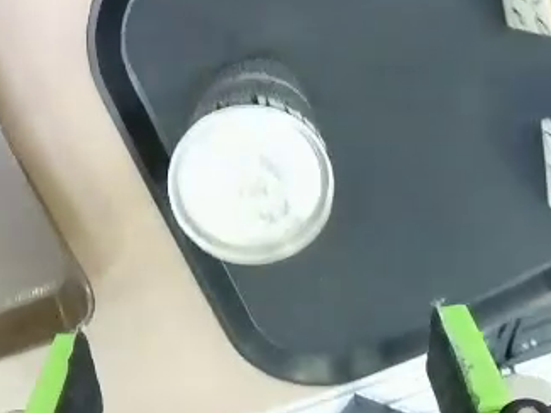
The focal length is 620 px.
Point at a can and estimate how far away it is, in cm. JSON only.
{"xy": [251, 183], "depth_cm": 19.2}
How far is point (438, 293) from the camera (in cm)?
33.0
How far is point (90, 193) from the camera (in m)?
0.326
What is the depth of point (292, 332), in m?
0.342
